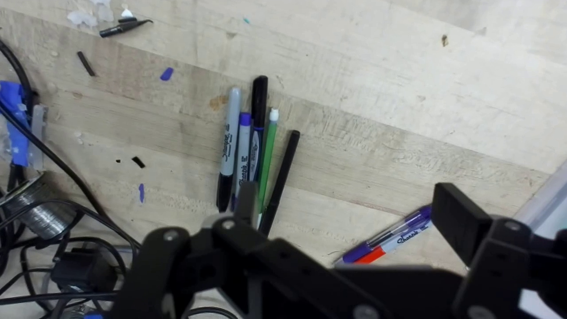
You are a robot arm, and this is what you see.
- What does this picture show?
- A black gripper is seen above a worktop with a cluster of pens and markers, a couple more pens to the right, and cables and small scraps to the left.
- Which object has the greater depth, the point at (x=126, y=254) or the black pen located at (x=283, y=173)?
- the point at (x=126, y=254)
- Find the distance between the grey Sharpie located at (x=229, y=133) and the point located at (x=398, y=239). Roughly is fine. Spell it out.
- eight inches
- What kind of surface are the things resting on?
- A light wooden worktop
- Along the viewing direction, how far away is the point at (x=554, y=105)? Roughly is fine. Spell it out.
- eleven inches
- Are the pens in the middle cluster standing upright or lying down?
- They are lying down.
